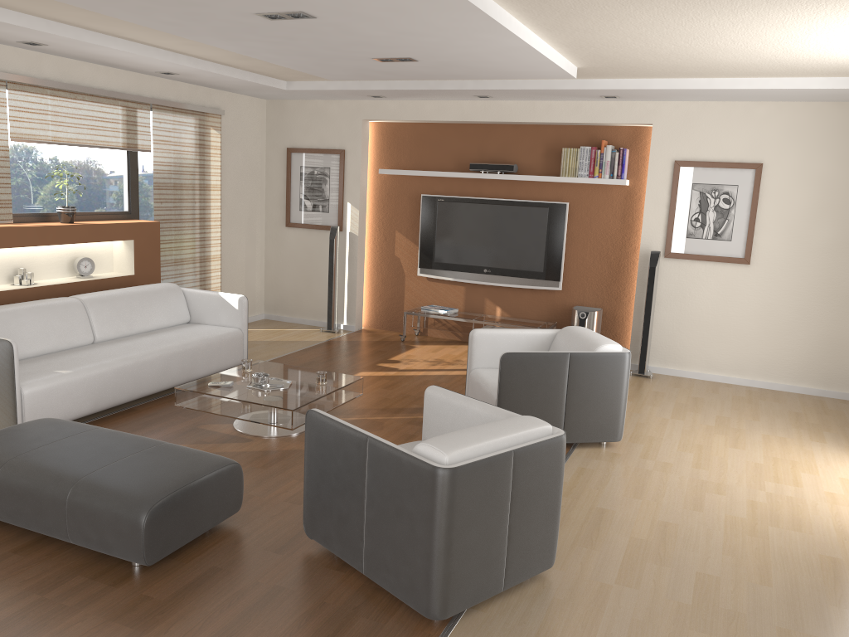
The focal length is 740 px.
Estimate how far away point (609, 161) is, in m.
7.05
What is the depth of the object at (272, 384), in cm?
489.8
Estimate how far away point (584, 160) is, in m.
7.11
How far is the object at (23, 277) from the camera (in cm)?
578.7
